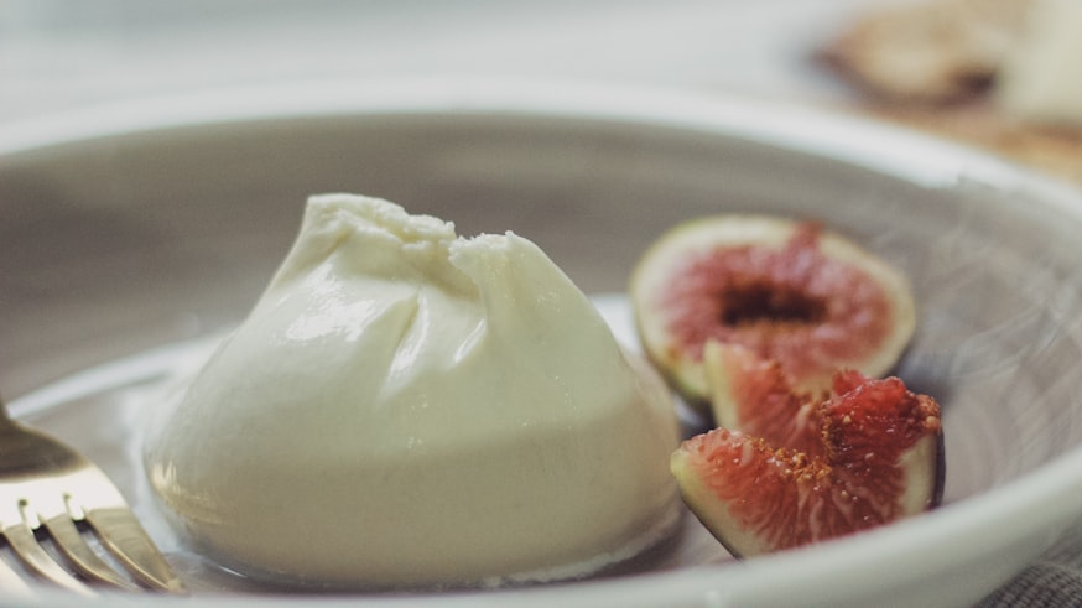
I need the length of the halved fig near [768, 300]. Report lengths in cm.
5 centimetres
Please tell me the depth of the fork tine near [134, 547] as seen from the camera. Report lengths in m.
0.25 metres
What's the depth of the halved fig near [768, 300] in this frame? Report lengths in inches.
14 inches
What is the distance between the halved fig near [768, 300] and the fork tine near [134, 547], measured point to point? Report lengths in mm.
141 millimetres
